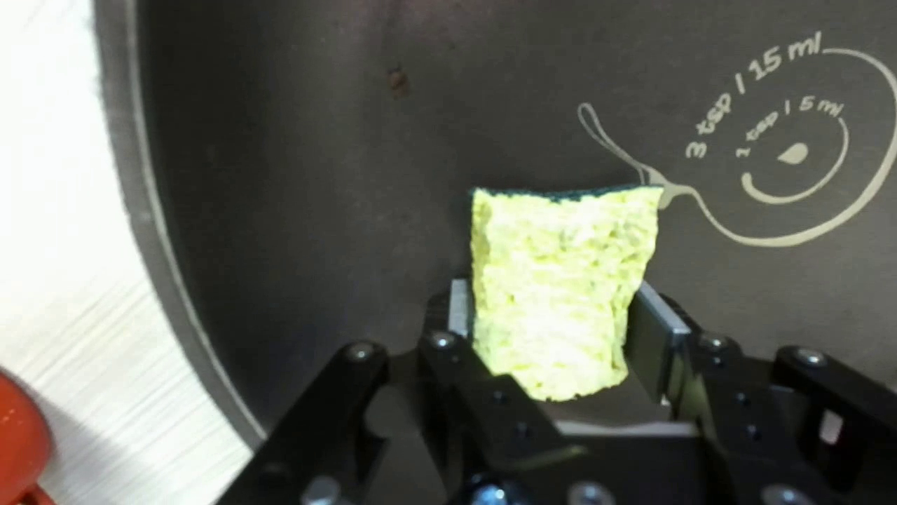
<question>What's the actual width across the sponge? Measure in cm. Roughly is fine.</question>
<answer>Roughly 5 centimeters.</answer>
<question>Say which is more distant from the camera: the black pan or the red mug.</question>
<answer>The red mug.</answer>
